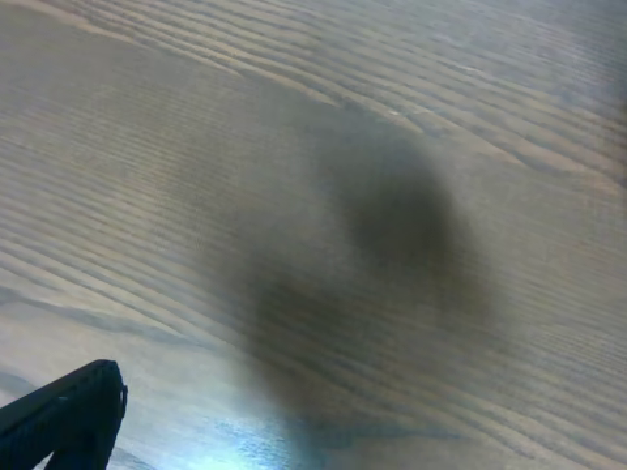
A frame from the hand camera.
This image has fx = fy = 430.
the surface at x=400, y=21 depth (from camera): 0.331 metres
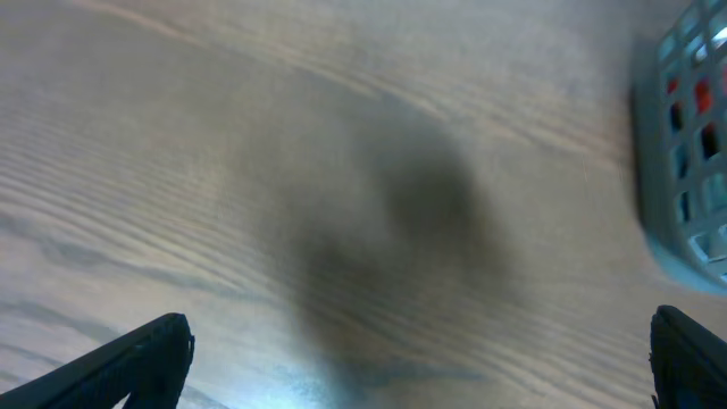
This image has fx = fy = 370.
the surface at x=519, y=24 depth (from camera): 0.349 metres
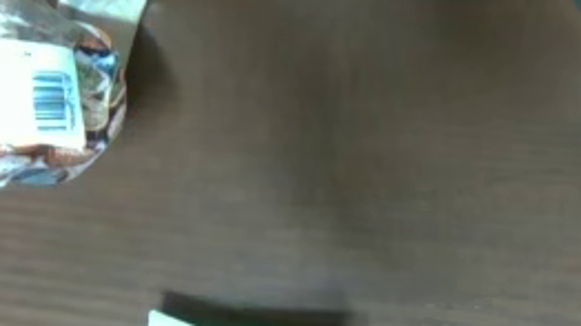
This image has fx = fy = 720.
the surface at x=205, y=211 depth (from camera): 0.324 metres
